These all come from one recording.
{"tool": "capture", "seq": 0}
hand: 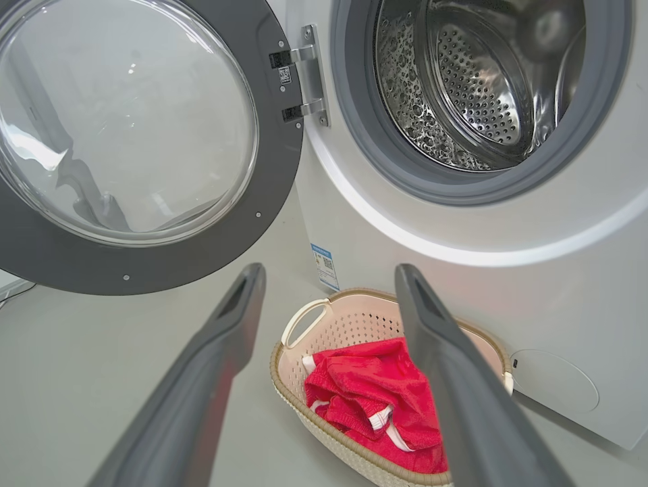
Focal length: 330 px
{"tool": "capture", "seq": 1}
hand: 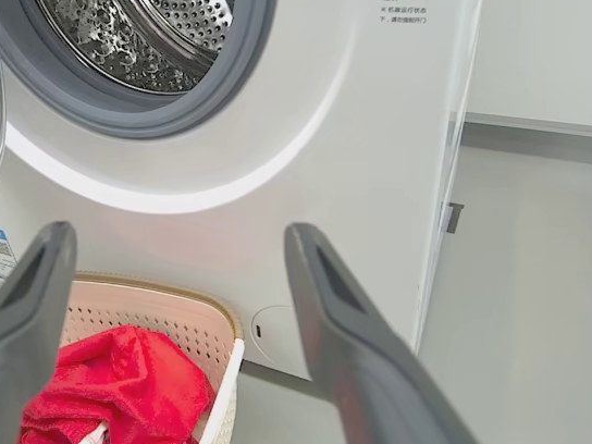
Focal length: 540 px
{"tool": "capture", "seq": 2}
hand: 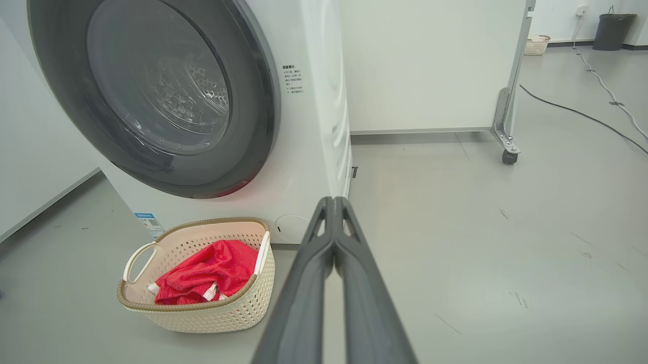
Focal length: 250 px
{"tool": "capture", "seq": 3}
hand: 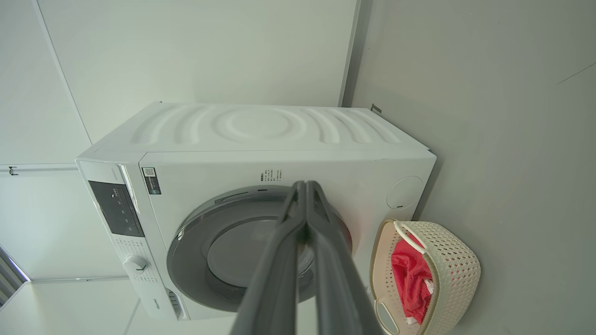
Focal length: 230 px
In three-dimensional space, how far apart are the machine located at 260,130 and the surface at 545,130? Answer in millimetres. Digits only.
504
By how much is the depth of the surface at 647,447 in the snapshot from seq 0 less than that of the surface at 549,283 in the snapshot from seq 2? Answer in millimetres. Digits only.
71
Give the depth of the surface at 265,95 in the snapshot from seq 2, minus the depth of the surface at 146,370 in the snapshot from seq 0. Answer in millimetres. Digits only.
-254
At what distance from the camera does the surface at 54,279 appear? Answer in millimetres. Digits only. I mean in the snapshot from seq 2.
656
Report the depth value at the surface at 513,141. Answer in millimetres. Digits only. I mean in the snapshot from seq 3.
379
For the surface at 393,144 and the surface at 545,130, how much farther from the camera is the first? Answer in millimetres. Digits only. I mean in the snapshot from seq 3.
198
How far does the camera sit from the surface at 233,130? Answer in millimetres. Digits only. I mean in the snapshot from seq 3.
509
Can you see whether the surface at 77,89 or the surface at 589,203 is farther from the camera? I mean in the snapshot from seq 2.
surface at 589,203
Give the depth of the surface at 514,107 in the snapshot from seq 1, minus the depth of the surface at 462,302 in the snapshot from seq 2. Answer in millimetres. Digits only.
473
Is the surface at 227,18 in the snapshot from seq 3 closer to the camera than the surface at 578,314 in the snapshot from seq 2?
No
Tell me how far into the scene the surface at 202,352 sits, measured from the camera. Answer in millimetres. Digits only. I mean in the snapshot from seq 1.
528
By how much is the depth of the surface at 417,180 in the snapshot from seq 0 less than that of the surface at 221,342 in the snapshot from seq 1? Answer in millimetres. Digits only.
86
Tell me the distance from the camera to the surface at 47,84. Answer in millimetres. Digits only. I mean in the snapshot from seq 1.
464
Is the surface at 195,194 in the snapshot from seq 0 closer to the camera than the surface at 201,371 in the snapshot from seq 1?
Yes
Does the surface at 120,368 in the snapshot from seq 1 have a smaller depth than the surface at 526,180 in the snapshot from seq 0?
No
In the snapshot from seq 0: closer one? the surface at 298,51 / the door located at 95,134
door located at 95,134
